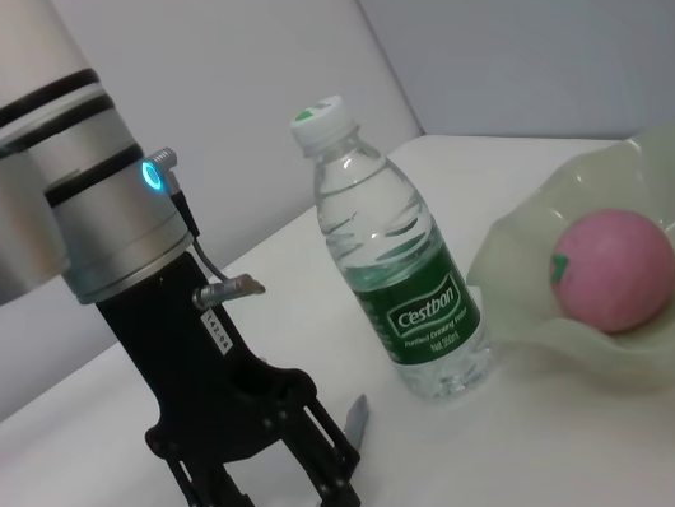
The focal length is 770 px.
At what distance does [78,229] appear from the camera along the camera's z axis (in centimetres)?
30.9

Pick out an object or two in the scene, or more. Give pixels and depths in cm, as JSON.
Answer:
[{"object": "bottle", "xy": [400, 263], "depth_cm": 40.7}]

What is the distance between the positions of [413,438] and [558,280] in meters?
0.118

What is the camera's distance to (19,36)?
0.289m

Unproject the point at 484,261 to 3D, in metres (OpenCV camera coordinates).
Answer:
(0.086, 0.005, 0.450)

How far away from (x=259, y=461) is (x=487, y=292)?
183 millimetres

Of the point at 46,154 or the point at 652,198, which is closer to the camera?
the point at 46,154

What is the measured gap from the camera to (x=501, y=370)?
44.5 centimetres

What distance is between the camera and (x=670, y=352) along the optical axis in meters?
0.317

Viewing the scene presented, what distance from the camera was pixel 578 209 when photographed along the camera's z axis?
48.5 centimetres

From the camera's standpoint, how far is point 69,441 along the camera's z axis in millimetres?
652

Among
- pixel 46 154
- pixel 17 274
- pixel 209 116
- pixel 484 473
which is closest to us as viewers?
pixel 17 274

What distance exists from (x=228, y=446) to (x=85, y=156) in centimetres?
14.4

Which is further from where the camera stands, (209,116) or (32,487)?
(209,116)

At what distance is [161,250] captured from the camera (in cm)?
32.3

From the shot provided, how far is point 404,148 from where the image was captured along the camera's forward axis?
0.889m

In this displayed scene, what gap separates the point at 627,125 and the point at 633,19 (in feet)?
0.315

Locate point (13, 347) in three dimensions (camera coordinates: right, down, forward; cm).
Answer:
(-32.7, 9.5, 78.0)
